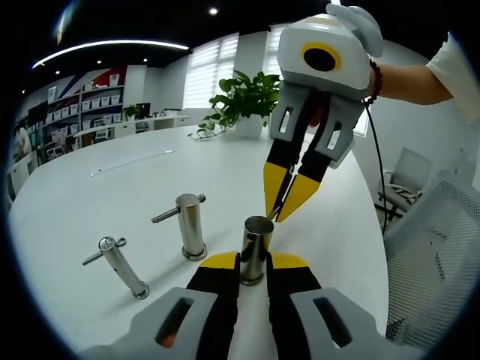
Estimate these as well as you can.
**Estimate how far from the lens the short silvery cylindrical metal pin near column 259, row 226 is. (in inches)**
3.9 in

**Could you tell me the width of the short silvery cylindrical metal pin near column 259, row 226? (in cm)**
1.7 cm

